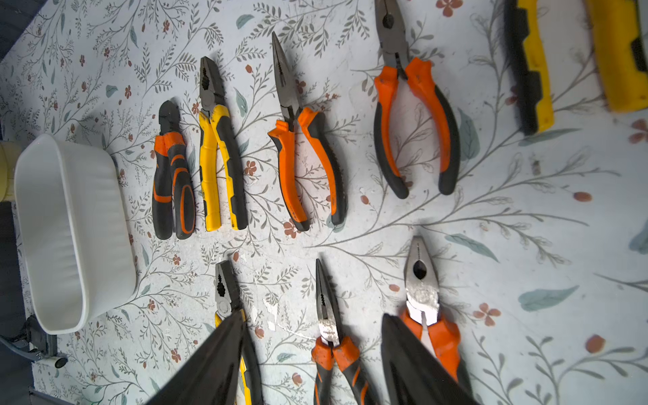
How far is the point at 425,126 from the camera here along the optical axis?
174 millimetres

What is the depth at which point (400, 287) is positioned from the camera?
186mm

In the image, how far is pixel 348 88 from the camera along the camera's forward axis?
0.645ft

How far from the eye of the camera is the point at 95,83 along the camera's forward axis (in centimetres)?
36.1

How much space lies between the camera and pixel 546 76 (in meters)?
0.13

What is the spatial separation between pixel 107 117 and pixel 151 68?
0.401 feet

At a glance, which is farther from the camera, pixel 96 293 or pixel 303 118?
pixel 96 293

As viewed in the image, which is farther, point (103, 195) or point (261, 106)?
point (103, 195)

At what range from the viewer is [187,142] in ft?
0.93

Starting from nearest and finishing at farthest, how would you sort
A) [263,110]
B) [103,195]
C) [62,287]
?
[263,110] → [103,195] → [62,287]

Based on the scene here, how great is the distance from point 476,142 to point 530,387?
160mm

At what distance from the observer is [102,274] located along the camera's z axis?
297 millimetres

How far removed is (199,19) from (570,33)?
0.33 m

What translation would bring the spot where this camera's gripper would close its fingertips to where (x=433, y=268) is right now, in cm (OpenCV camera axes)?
(8.4, -0.4, 6.5)

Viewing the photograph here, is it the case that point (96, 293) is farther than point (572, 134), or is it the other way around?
point (96, 293)

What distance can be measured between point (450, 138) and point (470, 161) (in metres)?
0.03

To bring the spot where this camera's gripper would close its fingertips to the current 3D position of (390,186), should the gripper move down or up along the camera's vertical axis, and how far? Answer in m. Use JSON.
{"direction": "up", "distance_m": 0.059}

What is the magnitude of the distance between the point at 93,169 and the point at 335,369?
1.293ft

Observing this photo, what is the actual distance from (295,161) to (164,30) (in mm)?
251

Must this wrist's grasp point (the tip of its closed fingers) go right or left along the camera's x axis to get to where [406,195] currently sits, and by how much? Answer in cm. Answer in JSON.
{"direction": "right", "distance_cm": 6.9}

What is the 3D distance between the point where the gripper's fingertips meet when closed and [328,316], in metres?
0.11

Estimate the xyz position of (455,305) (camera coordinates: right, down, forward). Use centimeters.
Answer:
(10.6, 7.5, 17.0)

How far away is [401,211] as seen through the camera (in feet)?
0.60

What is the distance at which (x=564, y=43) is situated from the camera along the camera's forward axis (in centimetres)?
14.0

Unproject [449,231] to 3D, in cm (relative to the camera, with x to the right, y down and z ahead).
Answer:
(10.1, 2.3, 17.0)

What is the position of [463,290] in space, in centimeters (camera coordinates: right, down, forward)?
(11.0, 6.3, 16.8)

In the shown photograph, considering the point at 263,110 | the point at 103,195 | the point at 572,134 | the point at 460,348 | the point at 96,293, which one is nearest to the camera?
the point at 572,134
